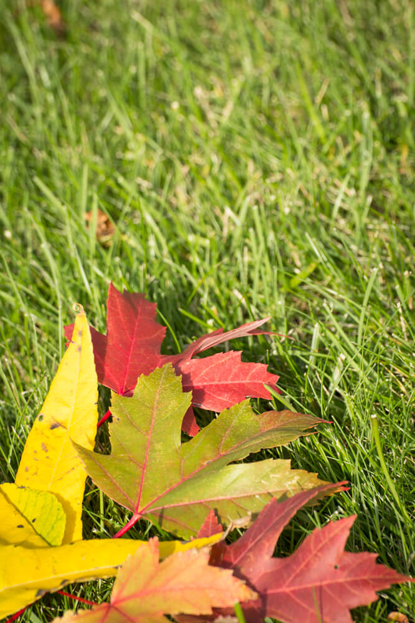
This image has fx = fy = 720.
closest to lens, the red maple leaf near (147,356) or the maple leaf near (195,461): The maple leaf
